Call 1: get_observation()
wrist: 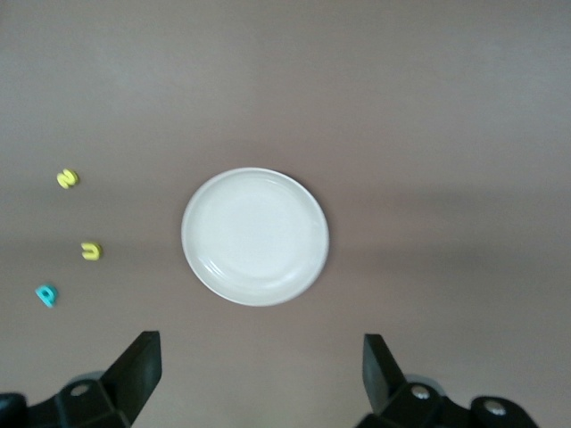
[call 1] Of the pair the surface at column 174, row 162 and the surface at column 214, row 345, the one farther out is the surface at column 214, row 345.
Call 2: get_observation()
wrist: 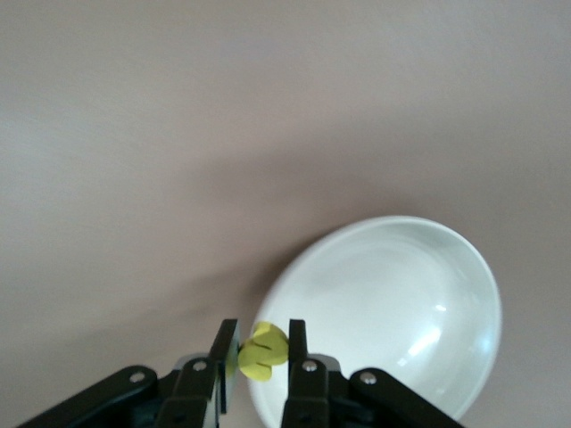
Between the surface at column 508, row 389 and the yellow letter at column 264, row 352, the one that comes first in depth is the yellow letter at column 264, row 352.
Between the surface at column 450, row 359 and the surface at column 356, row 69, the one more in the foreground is the surface at column 356, row 69.
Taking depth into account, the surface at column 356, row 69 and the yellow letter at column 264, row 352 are nineteen centimetres apart.
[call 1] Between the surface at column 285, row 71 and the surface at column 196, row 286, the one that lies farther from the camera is the surface at column 196, row 286.
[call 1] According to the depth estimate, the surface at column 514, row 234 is forty-eight centimetres from the camera.
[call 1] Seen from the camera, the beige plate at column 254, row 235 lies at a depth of forty-nine centimetres.
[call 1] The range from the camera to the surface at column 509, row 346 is fifty-two centimetres.
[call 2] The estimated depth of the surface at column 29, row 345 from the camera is twenty-two centimetres.
